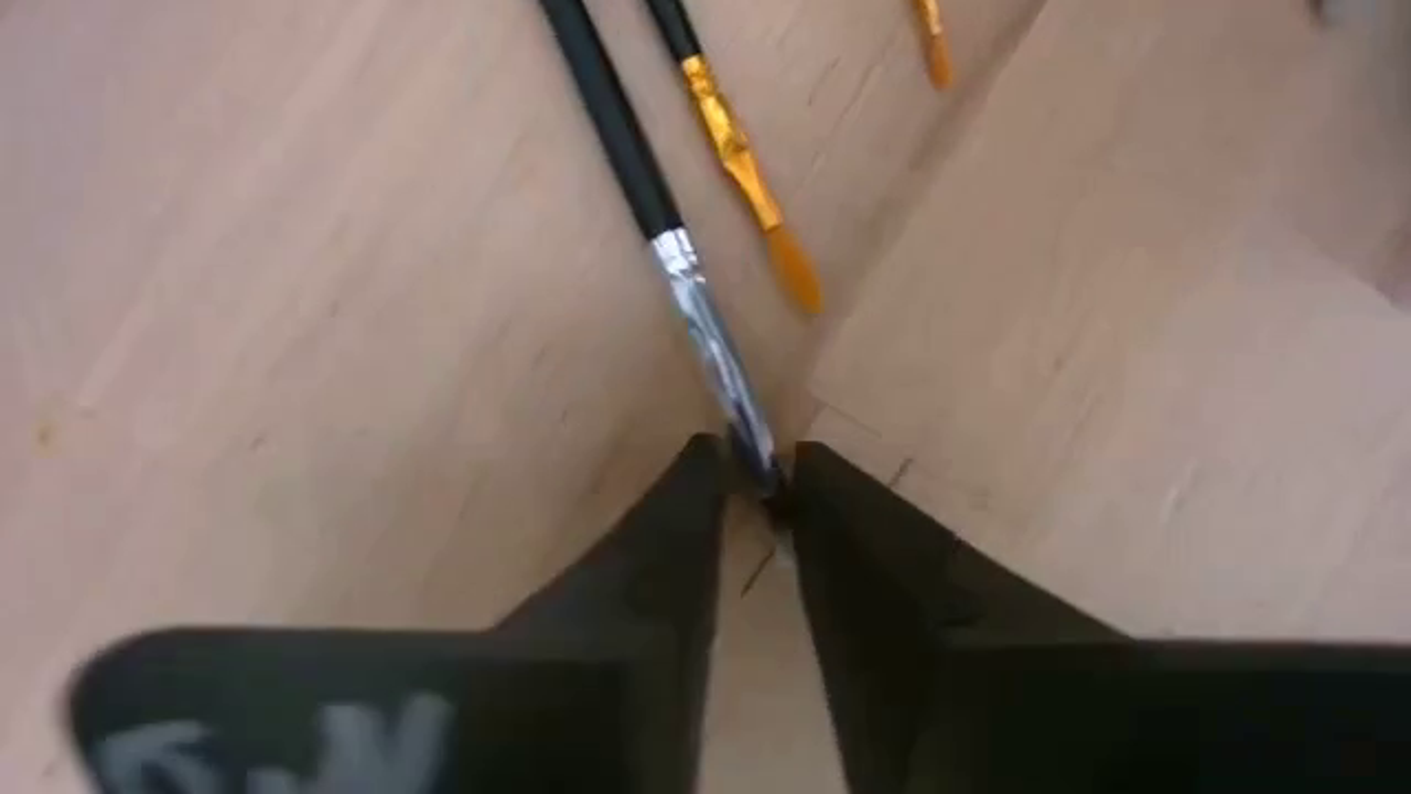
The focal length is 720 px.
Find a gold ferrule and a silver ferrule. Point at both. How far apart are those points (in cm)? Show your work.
Gold ferrule: pixel (728, 135), depth ~ 10.3 cm
Silver ferrule: pixel (673, 250), depth ~ 10.2 cm
Offset in the image plane ~ 1.9 cm
Depth offset = 10.3 - 10.2 = 0.1 cm
Straight-line distance = sqrt(offset in the image plane**2 + depth offset**2) = sqrt(1.9**2 + 0.1**2) = 1.9 cm
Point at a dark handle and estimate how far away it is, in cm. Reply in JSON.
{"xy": [589, 65], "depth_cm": 9.8}
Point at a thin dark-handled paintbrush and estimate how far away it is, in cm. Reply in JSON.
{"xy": [796, 274], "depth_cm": 10.6}
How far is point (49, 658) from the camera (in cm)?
10.2
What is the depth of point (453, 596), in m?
0.106
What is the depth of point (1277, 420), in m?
0.115
